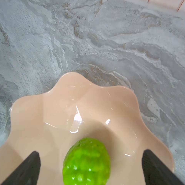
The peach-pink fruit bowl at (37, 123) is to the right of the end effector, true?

no

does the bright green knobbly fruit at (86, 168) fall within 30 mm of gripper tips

no

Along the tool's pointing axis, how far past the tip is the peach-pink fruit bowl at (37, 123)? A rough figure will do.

About 11 cm along the axis.

